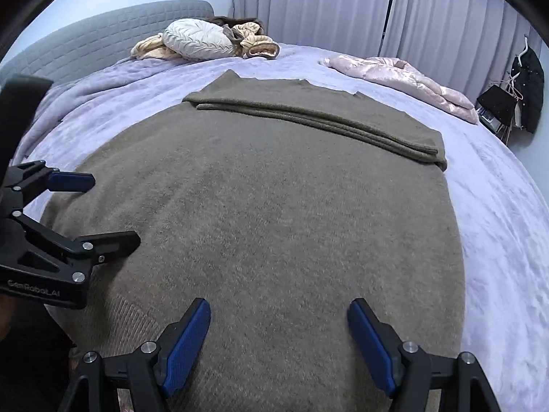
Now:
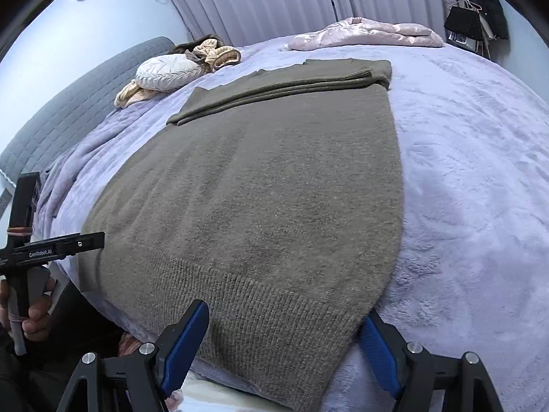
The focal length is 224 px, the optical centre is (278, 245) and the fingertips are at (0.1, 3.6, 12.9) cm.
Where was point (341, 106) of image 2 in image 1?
[403, 182]
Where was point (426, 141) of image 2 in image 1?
[482, 278]
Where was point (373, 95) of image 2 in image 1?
[436, 182]
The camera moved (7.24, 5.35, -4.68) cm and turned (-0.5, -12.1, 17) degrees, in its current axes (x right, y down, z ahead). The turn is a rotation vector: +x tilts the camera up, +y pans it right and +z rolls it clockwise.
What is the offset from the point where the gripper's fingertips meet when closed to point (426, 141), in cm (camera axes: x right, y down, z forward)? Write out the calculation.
Same point in image 1: (482, 278)
Lens distortion: too large to triangulate
Depth ≈ 13.4 cm
Right of the camera ≈ 11.6 cm
Down from the camera ≈ -8.2 cm
From the fingertips = (right, down, depth) − fingertips = (11.6, -8.2, 13.4) − (0.1, 3.6, 12.9) = (11.5, -11.8, 0.5) cm
Would the fingertips close on that exact spot? no
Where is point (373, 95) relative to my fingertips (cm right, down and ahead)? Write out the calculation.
Same point in image 1: (436, 182)
Lens distortion: too large to triangulate
Depth ≈ 20.3 cm
Right of the camera ≈ 11.3 cm
Down from the camera ≈ -17.7 cm
From the fingertips = (right, down, depth) − fingertips = (11.3, -17.7, 20.3) − (0.1, 3.6, 12.9) = (11.2, -21.3, 7.4) cm
Would the fingertips close on that exact spot? no
